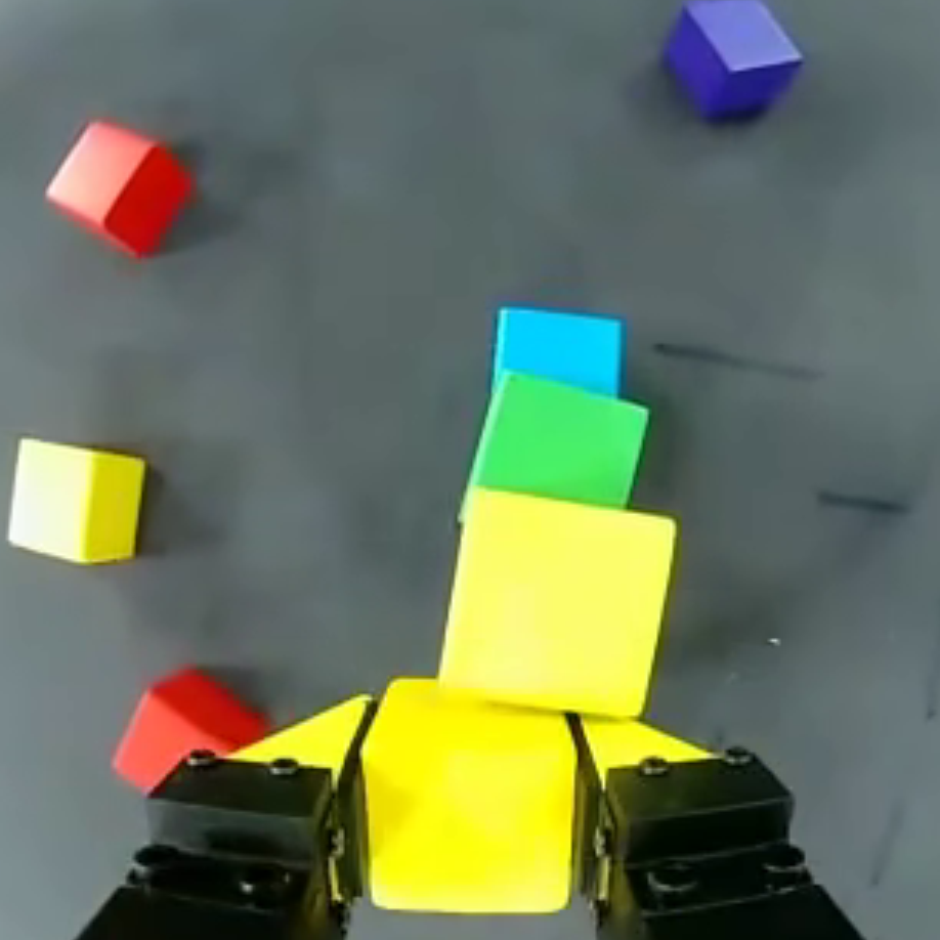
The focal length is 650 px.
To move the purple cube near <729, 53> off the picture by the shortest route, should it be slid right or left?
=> right
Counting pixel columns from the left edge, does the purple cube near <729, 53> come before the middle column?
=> no
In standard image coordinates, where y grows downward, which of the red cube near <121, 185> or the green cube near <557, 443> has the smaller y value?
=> the red cube
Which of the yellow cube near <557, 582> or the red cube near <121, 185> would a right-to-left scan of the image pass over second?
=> the red cube
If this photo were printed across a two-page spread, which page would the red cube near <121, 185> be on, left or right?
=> left
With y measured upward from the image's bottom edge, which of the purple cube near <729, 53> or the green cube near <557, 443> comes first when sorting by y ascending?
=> the green cube
